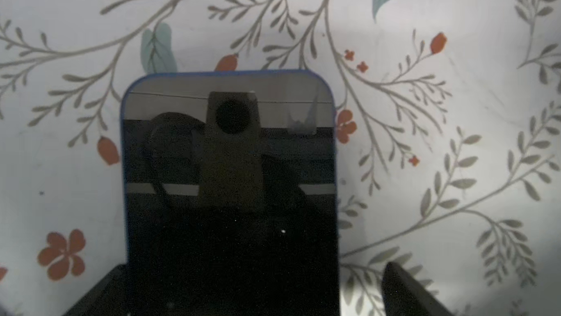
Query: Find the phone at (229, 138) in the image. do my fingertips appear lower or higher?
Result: lower
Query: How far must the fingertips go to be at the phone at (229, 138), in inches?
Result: 1.8
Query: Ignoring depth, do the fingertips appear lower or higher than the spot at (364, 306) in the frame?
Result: higher
